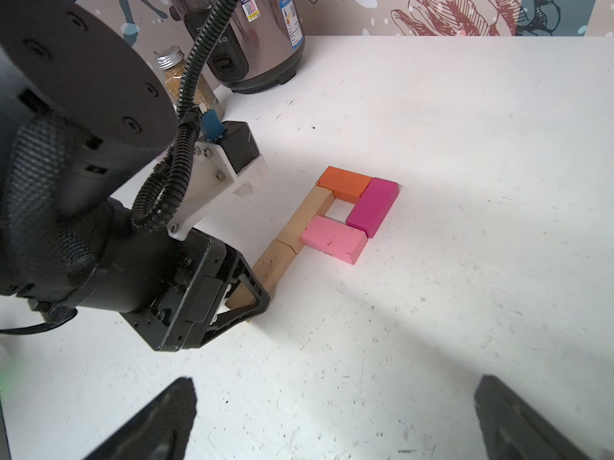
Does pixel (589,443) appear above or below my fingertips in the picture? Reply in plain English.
In the picture, pixel (589,443) is below the fingertips.
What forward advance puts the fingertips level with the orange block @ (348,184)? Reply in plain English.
The along-axis distance from the fingertips to the orange block @ (348,184) works out to 23.6 cm.
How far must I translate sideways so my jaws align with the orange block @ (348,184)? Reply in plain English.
Taken left-right from the claw, the orange block @ (348,184) is located 1.1 cm to the right.
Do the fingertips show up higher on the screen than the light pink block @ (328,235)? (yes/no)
No.
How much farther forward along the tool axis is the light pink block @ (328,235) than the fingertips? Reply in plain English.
Moving straight along its axis, the tool tip reaches the level of the light pink block @ (328,235) after 18.3 cm.
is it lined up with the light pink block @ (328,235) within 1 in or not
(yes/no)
no
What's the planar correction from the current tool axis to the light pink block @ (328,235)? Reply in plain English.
The alignment correction needed for the light pink block @ (328,235) in gripper coordinates is 0.9 cm to the left and 4.2 cm down.
